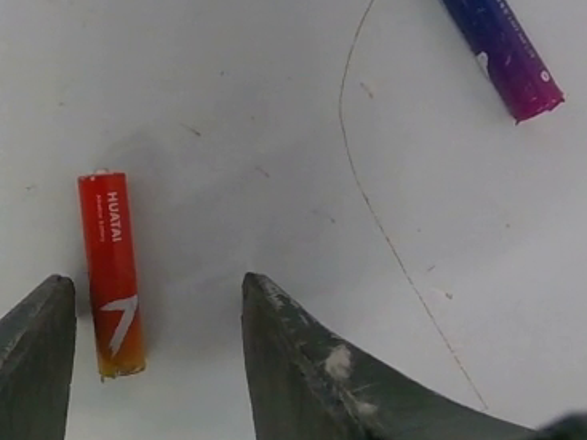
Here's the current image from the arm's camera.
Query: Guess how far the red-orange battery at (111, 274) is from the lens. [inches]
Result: 5.6
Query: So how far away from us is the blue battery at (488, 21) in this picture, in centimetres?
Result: 15.2
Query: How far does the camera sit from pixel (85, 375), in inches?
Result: 5.9
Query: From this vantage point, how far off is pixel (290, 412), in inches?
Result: 3.6
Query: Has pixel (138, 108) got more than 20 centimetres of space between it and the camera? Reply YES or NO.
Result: NO.
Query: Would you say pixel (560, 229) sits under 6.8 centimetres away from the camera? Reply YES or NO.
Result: NO.
